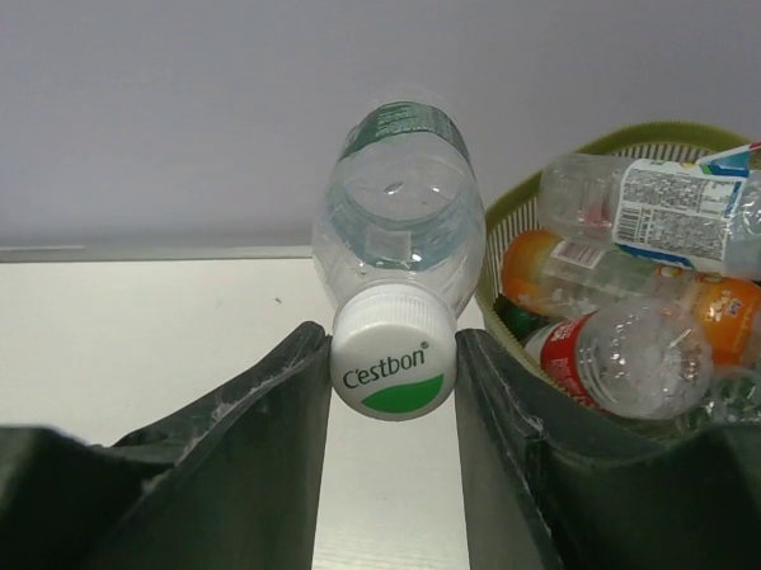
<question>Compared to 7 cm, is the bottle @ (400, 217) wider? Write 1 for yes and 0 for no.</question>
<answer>0</answer>
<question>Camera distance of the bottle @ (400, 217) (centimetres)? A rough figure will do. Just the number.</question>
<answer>16</answer>
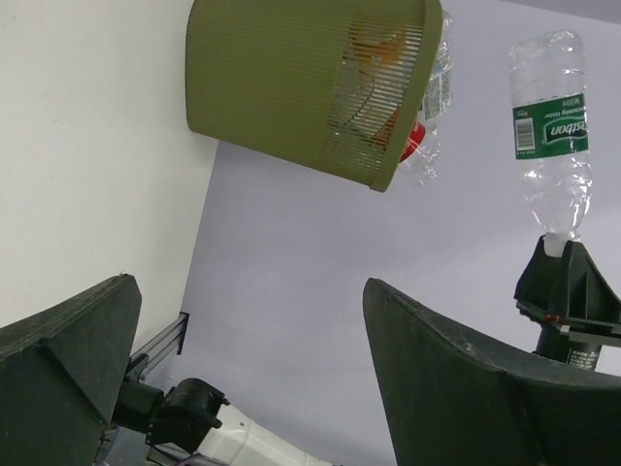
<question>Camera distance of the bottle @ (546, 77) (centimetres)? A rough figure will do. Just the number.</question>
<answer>42</answer>
